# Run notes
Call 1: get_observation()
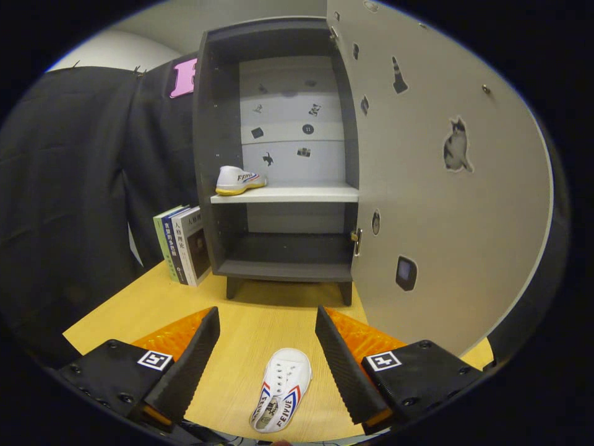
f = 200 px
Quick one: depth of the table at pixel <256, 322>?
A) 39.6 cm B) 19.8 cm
A)
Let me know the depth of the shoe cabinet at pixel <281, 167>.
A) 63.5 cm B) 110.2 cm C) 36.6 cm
A)
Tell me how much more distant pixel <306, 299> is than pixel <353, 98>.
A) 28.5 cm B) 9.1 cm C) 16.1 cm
C)
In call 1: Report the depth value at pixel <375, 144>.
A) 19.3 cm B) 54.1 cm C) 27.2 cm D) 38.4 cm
C)
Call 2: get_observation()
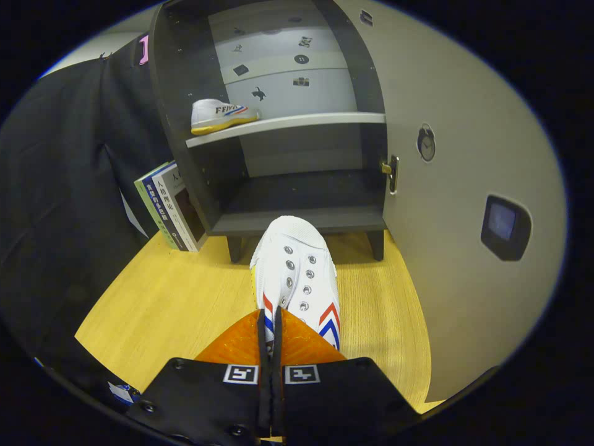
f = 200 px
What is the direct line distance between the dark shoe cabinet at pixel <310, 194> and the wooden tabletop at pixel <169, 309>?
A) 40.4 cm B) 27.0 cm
A)
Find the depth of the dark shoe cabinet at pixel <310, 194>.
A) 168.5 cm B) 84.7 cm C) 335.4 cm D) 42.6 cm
D)
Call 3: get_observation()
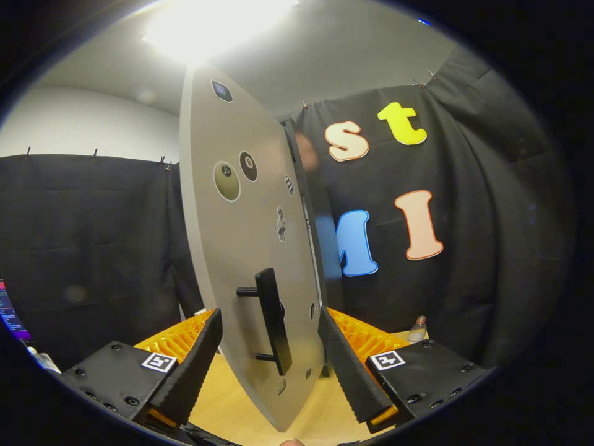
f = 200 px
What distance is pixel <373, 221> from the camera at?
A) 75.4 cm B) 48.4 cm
A)
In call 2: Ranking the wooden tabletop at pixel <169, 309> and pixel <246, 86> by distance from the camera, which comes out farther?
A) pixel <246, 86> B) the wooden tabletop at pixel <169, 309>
A)
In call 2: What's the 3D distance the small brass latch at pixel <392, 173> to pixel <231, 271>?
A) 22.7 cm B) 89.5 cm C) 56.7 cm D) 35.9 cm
D)
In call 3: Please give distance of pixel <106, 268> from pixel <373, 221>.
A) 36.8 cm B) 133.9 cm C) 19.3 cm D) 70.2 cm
B)
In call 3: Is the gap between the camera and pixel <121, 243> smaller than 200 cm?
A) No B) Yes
B)
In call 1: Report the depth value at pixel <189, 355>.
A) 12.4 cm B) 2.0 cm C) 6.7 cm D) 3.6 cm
C)
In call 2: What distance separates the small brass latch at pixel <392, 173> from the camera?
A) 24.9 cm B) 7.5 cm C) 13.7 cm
A)
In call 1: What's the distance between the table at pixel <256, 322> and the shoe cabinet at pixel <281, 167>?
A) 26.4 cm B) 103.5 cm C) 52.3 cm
C)
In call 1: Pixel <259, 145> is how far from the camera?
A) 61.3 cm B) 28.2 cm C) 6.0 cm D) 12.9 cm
A)
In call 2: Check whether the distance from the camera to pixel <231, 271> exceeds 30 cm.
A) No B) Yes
B)
